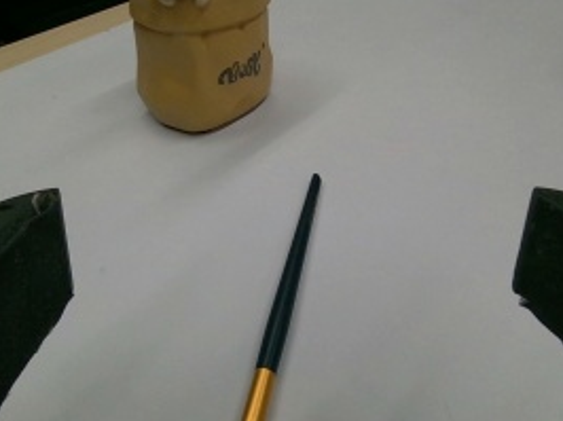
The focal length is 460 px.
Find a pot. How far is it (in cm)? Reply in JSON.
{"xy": [202, 45], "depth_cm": 23.7}
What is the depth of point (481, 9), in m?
0.40
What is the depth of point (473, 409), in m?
0.15
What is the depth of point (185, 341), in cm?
17.0
